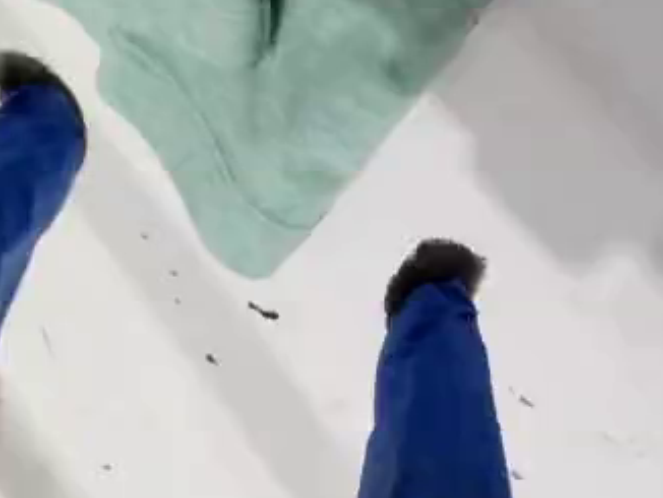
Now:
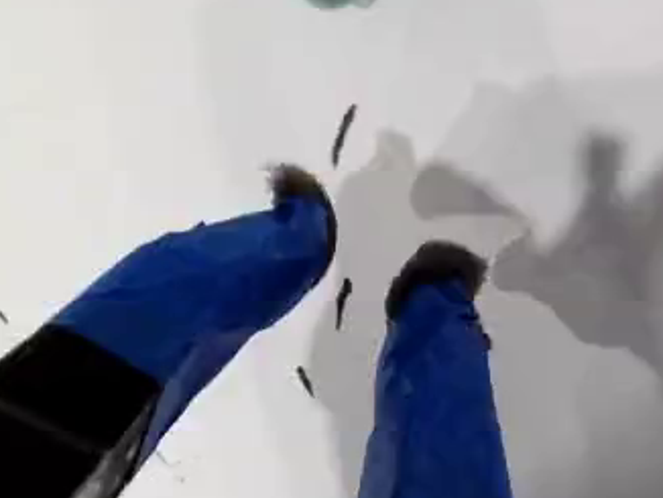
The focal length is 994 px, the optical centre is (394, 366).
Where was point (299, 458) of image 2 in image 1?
out of view
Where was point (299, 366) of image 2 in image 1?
out of view
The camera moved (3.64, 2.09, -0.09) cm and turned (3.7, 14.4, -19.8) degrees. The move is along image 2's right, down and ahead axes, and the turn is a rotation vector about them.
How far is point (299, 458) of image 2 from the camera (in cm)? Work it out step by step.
In image 1: out of view, so can't triangulate
Depth by eye ~ 22.6 cm
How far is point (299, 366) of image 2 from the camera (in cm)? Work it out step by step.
In image 1: out of view, so can't triangulate
Depth by eye ~ 22.3 cm
